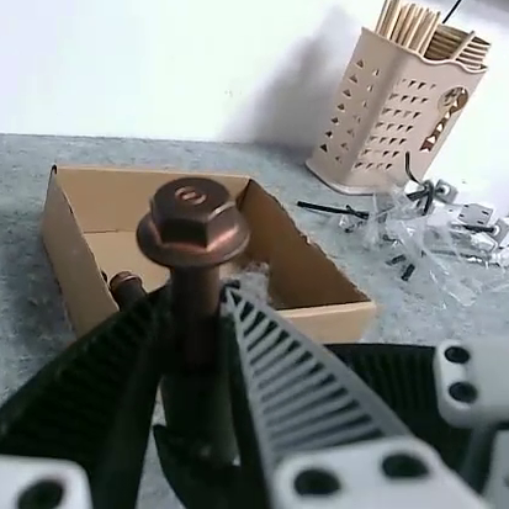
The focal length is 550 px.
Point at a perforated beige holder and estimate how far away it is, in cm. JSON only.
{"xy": [402, 101], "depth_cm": 55.7}
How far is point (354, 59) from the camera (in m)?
0.572
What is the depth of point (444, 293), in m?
0.460
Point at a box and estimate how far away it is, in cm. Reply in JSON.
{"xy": [95, 206], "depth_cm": 36.6}
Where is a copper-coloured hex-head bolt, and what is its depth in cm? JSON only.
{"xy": [194, 231], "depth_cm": 10.2}
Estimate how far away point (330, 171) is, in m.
0.599
